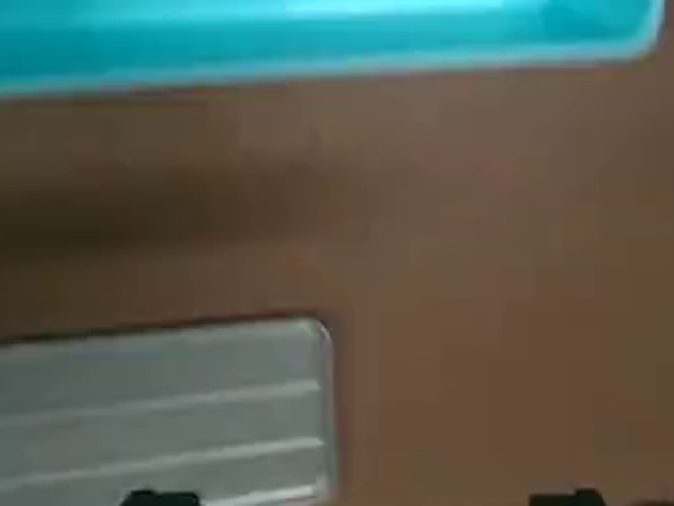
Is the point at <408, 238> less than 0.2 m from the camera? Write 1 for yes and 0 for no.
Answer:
0
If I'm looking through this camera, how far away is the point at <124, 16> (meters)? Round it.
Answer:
0.37 m
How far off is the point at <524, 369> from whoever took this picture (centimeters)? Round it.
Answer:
48 cm
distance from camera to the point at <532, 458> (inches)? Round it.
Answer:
20 in
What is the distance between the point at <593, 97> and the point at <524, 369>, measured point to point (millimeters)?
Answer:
180 mm
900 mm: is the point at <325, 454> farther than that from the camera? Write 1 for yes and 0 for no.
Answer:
0
